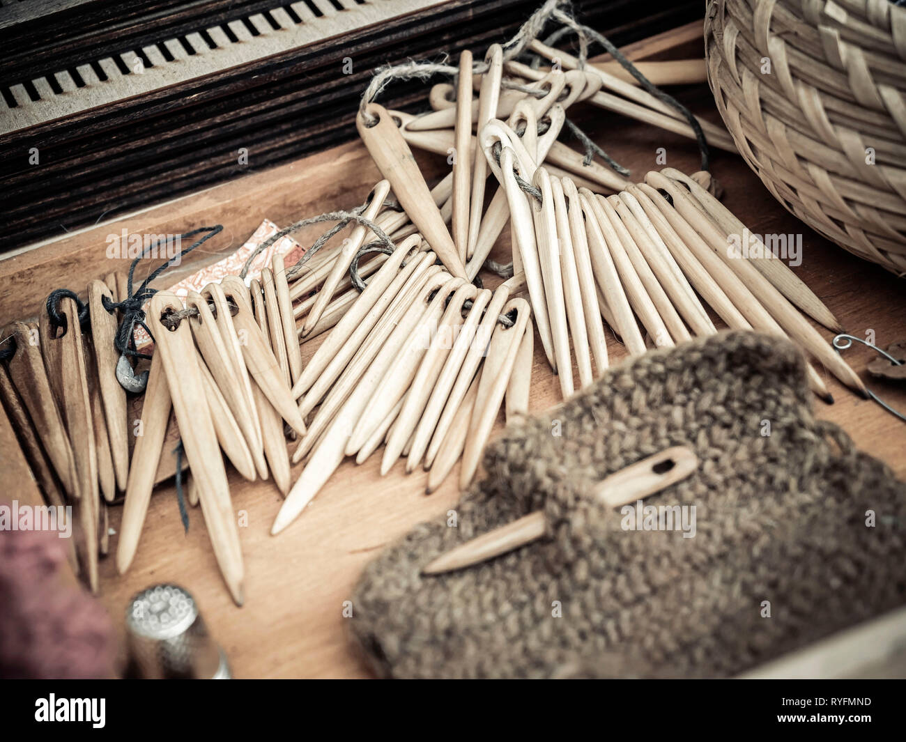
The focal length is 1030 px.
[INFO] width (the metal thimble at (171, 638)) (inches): 0.8
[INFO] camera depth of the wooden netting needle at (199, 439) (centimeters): 27.9
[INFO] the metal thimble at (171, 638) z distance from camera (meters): 0.232
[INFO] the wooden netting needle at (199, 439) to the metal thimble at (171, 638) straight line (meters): 0.063
